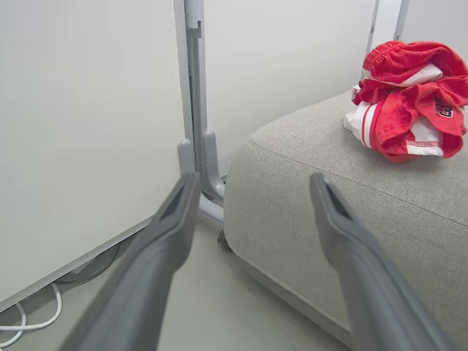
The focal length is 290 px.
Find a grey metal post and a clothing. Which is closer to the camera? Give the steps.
Grey metal post: pixel (194, 76), depth ≈ 66.6 cm
Clothing: pixel (411, 102), depth ≈ 33.9 cm
Depths: 33.9 < 66.6
Closer: clothing
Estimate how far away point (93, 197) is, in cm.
55.3
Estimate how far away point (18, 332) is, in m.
0.498
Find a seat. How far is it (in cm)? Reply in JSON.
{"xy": [447, 211], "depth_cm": 31.3}
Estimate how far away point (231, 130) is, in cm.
82.6
